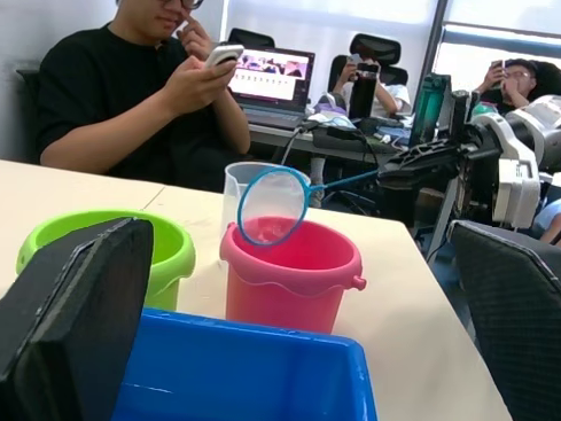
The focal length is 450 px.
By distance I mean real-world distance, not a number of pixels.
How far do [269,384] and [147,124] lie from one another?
30.14 inches

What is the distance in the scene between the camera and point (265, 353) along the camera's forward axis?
10.93 inches

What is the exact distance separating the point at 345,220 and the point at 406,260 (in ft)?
0.48

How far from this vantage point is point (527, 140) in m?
0.41

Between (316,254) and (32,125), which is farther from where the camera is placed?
(32,125)

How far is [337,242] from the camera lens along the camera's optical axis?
0.42m

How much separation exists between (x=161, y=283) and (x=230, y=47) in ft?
2.25

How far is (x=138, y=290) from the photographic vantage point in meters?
0.09

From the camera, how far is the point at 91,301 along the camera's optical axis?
67mm

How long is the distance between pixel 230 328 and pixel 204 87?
0.71 metres

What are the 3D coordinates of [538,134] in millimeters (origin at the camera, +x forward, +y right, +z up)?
(402, 232, 68)

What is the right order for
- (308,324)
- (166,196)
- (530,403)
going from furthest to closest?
1. (166,196)
2. (308,324)
3. (530,403)

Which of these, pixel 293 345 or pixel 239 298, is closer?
pixel 293 345

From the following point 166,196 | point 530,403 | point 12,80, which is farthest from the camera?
point 12,80

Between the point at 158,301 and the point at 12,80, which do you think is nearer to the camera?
the point at 158,301

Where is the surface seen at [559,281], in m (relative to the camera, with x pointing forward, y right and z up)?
(0.068, 0.043, -0.011)

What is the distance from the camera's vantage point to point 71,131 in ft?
3.15

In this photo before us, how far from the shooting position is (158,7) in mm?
960

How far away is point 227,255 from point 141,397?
0.12 m

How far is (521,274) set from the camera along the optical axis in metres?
0.07

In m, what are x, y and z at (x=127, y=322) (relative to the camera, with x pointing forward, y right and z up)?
(0.086, -0.029, -0.021)

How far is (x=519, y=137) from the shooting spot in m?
0.41

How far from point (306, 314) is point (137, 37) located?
0.91 m
